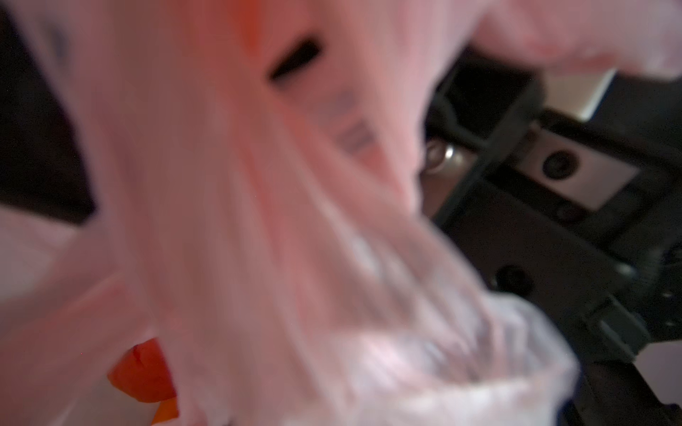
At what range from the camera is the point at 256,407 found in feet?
0.169

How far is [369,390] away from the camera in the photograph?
0.041 meters

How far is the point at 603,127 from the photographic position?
4.5 centimetres

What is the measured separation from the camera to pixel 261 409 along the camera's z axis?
0.169 feet

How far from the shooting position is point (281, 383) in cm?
4.8

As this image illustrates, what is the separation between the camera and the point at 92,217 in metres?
0.035
